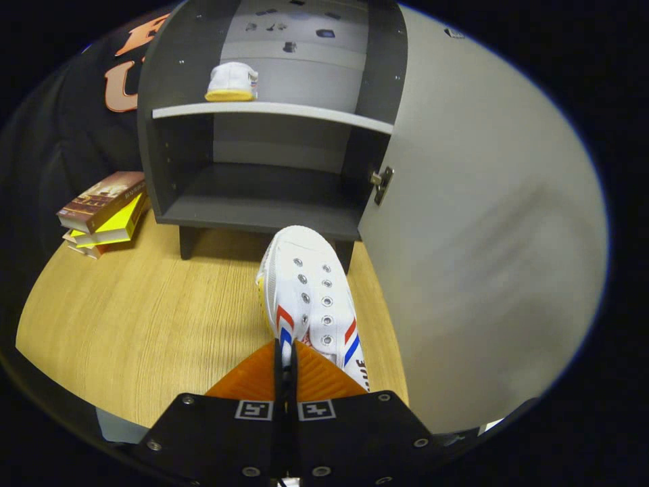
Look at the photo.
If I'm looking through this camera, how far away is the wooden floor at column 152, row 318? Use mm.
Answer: Estimated at 248 millimeters.
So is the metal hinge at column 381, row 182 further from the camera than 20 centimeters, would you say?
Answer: Yes.
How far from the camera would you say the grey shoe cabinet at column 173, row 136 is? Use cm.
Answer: Close to 25.3 centimeters.
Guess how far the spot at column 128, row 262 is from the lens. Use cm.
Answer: It's roughly 31.8 centimeters from the lens.
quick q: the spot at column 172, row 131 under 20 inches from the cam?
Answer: Yes.
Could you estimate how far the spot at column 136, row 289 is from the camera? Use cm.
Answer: It's 27.7 centimeters away.
